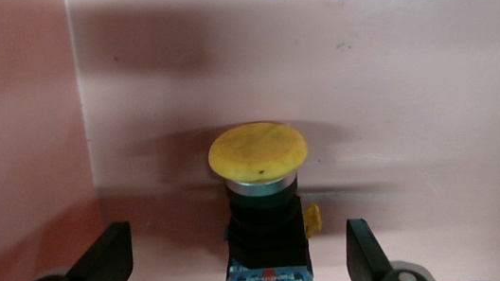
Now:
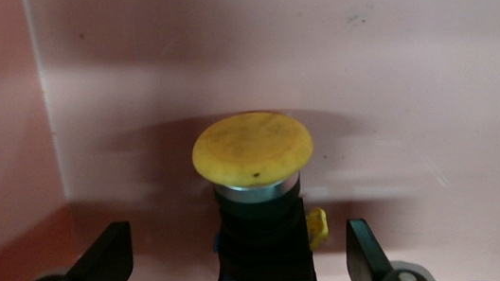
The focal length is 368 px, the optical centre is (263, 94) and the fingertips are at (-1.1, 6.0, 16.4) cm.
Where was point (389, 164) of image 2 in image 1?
[373, 166]
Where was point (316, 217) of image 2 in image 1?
[311, 211]
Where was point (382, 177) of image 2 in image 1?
[367, 177]
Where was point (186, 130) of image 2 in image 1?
[201, 137]
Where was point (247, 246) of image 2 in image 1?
[254, 233]
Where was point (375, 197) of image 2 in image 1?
[361, 194]
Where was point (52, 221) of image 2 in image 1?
[82, 214]
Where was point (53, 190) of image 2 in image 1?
[86, 190]
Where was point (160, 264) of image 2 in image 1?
[177, 254]
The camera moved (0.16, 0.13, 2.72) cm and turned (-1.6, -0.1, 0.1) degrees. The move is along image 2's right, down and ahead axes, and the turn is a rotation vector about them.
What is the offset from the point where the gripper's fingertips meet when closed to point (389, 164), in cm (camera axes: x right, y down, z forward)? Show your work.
Match in image 1: (373, 166)
Lens distortion: small
Without the rotation = (373, 166) rotated by (1.6, 0.1, -0.1) degrees = (373, 155)
Disparity in x = 373 - 389 = -16 px
Pixels from centre = 373 - 263 = 110 px
Depth = (focal length * move right - pixels from centre * move ahead) / disparity = (368 * 0.16 - 110 * 2.72) / (-16) = (58.88 - 299.2) / (-16) = -240.32 / (-16) = 15.0 cm
Right of the camera = (x - centre x) * depth / focal length = (389 - 263) * 15.0 / 368 = 5.1 cm
Down from the camera = (y - centre y) * depth / focal length = (164 - 94) * 15.0 / 368 = 2.9 cm
Offset = (right, down, depth) - fingertips = (5.1, 2.9, 15.0) - (-1.1, 6.0, 16.4) = (6.2, -3.1, -1.4) cm
Would closing now pinch that exact spot? no
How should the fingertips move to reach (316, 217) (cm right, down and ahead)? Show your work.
Match in image 1: (311, 211)
Lens distortion: small
Without the rotation = (311, 211) rotated by (1.6, 0.1, -0.1) degrees = (311, 200)
Disparity in y = 200 - 217 = -17 px
Pixels from centre = 200 - 94 = 106 px
Depth = (focal length * move down - pixels from centre * move ahead) / disparity = (368 * 0.13 - 106 * 2.72) / (-17) = (47.84 - 288.32) / (-17) = -240.48 / (-17) = 14.1 cm
Right of the camera = (x - centre x) * depth / focal length = (316 - 263) * 14.1 / 368 = 2.0 cm
Down from the camera = (y - centre y) * depth / focal length = (217 - 94) * 14.1 / 368 = 4.7 cm
Offset = (right, down, depth) - fingertips = (2.0, 4.7, 14.1) - (-1.1, 6.0, 16.4) = (3.1, -1.3, -2.3) cm
Would closing now pinch that exact spot? maybe
